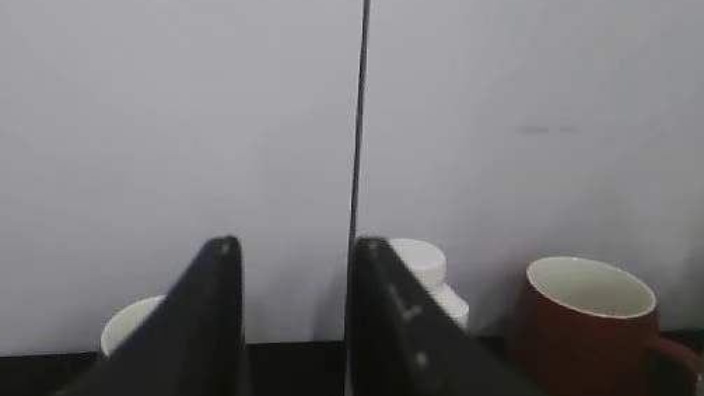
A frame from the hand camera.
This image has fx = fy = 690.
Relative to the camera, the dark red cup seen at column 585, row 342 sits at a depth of 43.1 cm.
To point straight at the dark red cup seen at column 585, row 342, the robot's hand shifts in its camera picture down.
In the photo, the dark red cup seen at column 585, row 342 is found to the right of the gripper.
